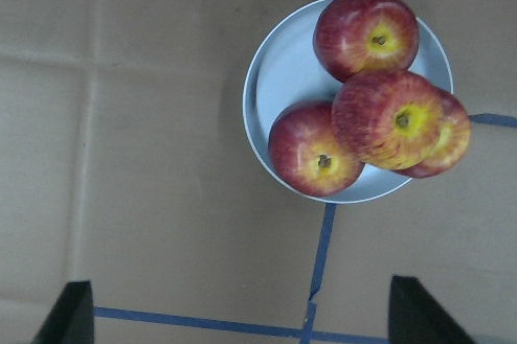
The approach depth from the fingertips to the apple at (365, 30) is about 20.9 cm.
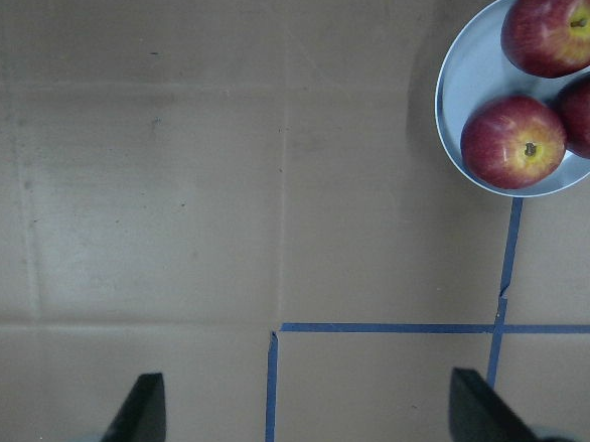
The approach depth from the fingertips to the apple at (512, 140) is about 22.9 cm.
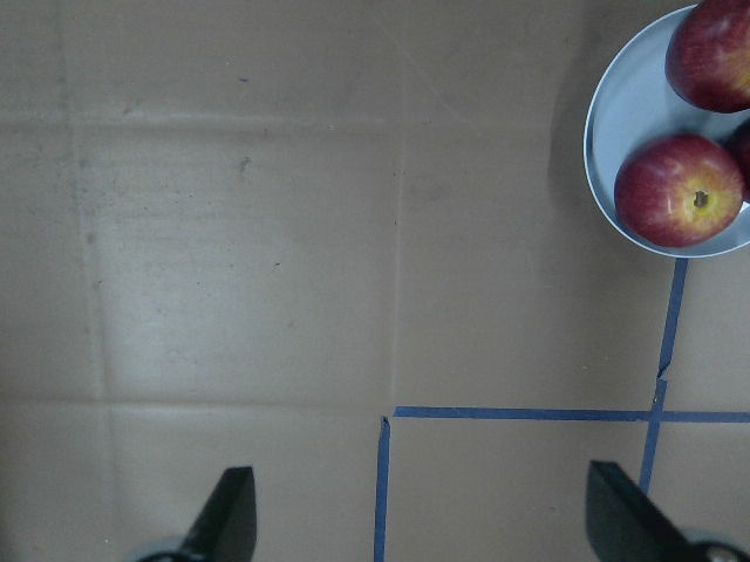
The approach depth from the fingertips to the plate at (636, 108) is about 26.5 cm.
